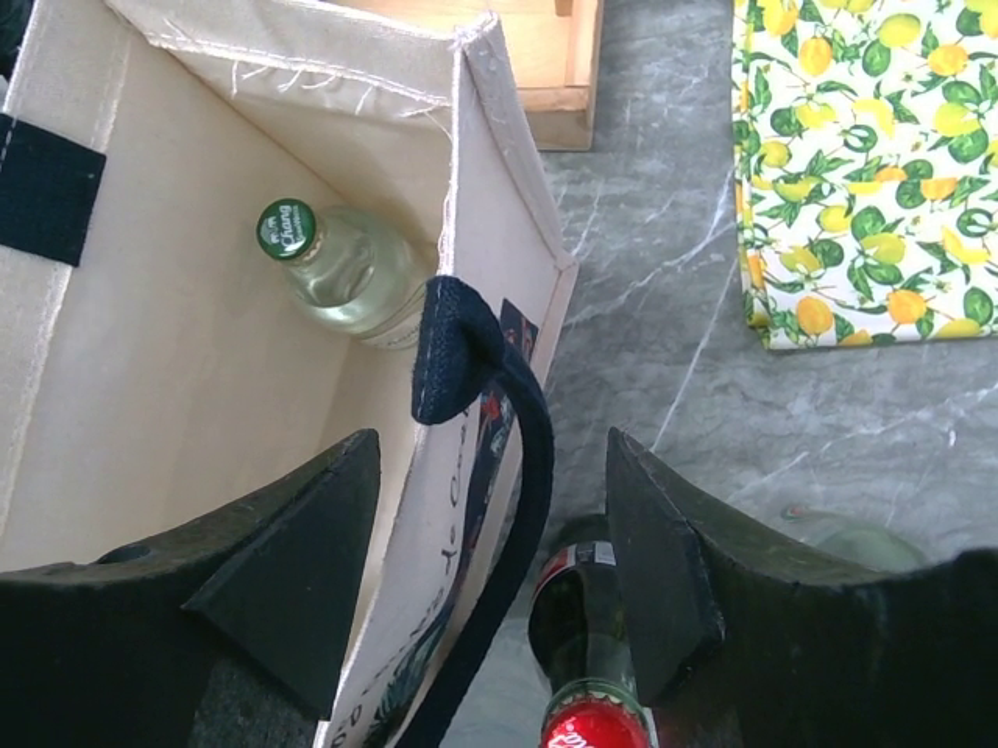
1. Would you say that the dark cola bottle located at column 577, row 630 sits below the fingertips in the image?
Yep.
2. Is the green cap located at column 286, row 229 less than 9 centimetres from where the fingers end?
Nope.
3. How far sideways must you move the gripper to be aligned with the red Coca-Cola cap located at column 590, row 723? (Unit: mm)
26 millimetres to the right.
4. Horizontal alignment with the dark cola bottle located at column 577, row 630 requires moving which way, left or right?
Right.
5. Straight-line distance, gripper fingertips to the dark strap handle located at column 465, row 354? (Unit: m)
0.024 metres.
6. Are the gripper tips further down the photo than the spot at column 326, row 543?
Nope.
